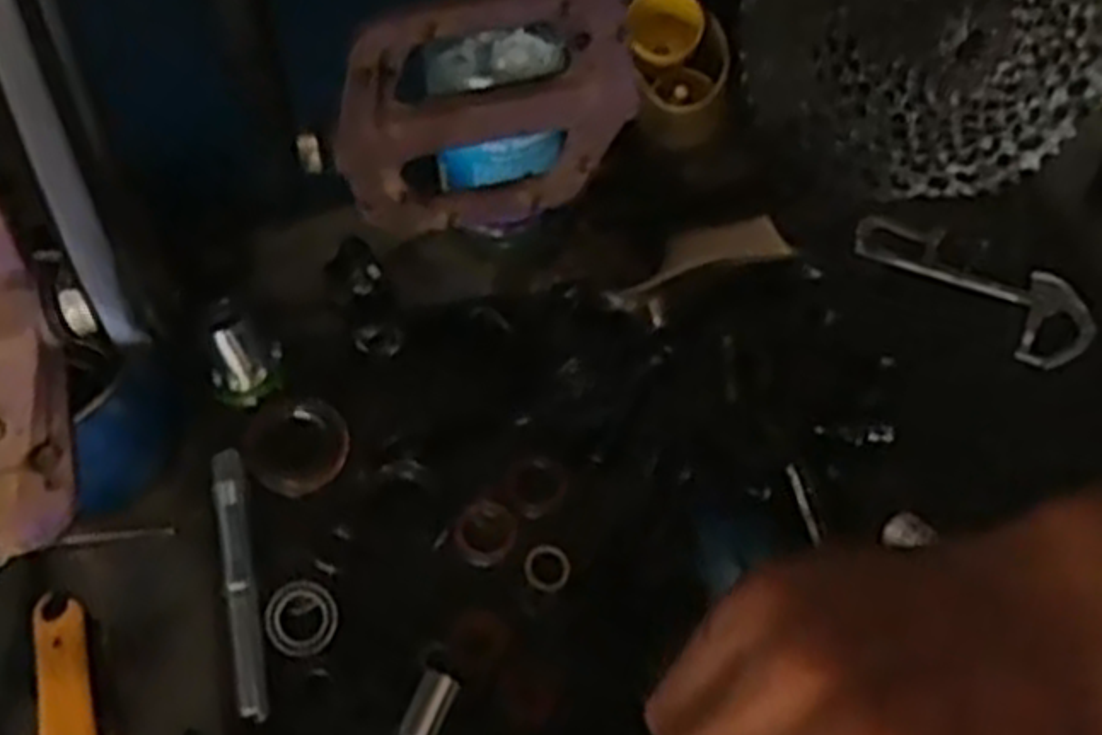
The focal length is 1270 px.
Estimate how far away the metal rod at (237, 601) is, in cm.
58.9
